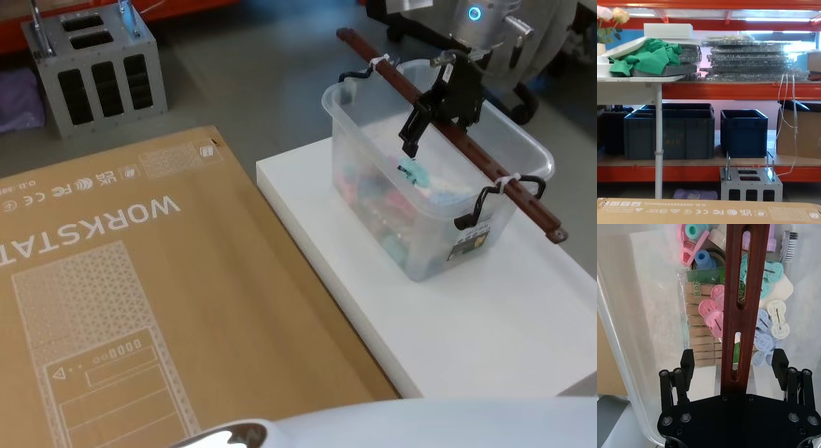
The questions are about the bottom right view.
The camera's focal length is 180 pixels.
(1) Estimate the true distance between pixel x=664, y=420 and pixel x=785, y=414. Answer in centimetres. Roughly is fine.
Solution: 7 centimetres
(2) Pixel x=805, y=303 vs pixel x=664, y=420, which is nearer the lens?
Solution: pixel x=664, y=420
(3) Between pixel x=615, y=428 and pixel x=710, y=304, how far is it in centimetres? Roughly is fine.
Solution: 45 centimetres
